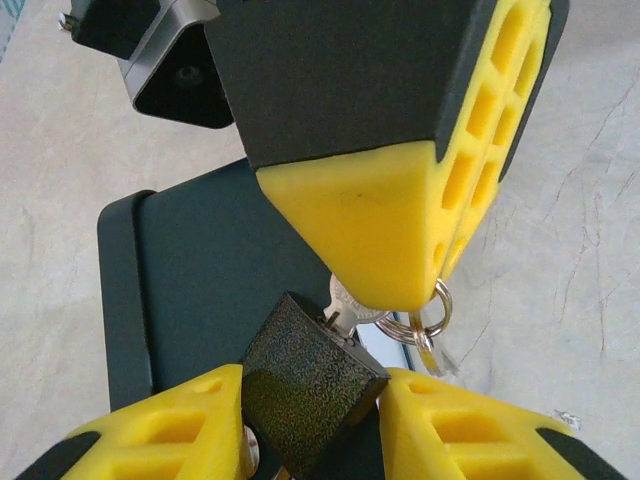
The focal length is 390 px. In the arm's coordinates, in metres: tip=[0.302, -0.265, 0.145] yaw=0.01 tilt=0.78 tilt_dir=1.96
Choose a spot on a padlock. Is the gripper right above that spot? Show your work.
Padlock: at (305, 360)
Going straight down, the gripper lands at: (317, 389)
Gap right in the picture ≈ 0.001 m
Gap up in the picture ≈ 0.007 m
Picture right, in the arm's axes = (cos(yaw), sin(yaw)) = (cos(0.01), sin(0.01)) = (1.000, 0.010)
Picture up, in the arm's axes = (-sin(yaw), cos(yaw)) = (-0.010, 1.000)
Move = gap right × picture right + gap up × picture up = 0.001 × (1.000, 0.010) + 0.007 × (-0.010, 1.000) = (0.001, 0.007) m
Target = tip + move = (0.302, -0.265) + (0.001, 0.007) = (0.303, -0.258) m
Distance to move = √(0.001² + 0.007²) = 0.007 m
Lined up (within 0.02 m)? 0.007 < 0.02, so yes
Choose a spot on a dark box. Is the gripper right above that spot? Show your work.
Dark box: at (190, 290)
Going straight down, the gripper lands at: (317, 389)
Gap right in the picture ≈ -0.040 m
Gap up in the picture ≈ 0.026 m
Picture right, in the arm's axes = (cos(yaw), sin(yaw)) = (cos(0.01), sin(0.01)) = (1.000, 0.010)
Picture up, in the arm's axes = (-sin(yaw), cos(yaw)) = (-0.010, 1.000)
Move = gap right × picture right + gap up × picture up = -0.040 × (1.000, 0.010) + 0.026 × (-0.010, 1.000) = (-0.040, 0.026) m
Target = tip + move = (0.302, -0.265) + (-0.040, 0.026) = (0.262, -0.239) m
Distance to move = √((-0.040)² + 0.026²) = 0.048 m
Lined up (within 0.02 m)? 0.048 ≥ 0.02, so no
